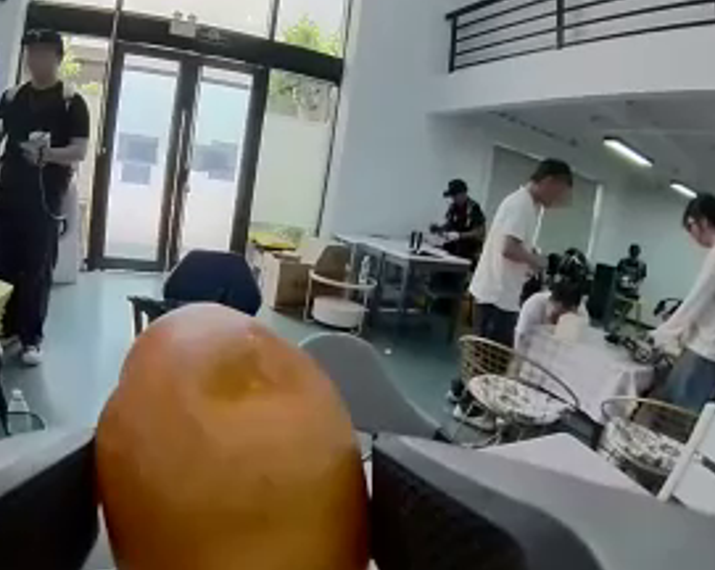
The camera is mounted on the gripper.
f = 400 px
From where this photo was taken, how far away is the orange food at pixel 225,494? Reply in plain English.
0.07 m.
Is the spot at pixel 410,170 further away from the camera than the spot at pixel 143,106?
yep
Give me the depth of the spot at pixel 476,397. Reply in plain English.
The camera is 1.67 m from the spot at pixel 476,397.
